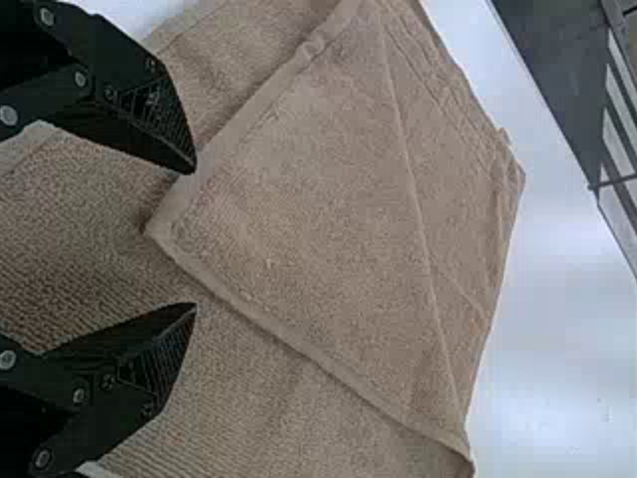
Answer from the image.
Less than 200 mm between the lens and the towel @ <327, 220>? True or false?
false
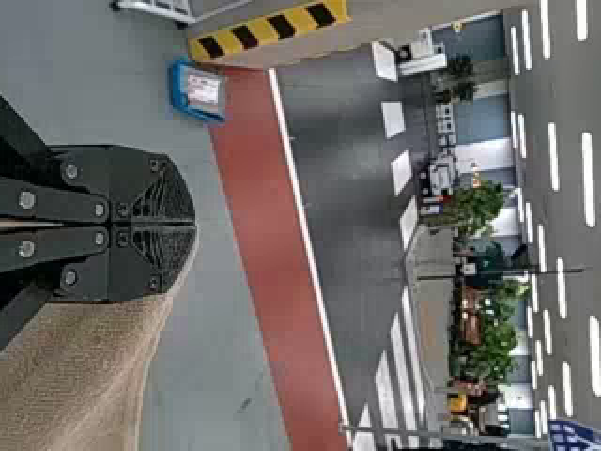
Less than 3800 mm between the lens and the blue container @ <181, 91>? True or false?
true
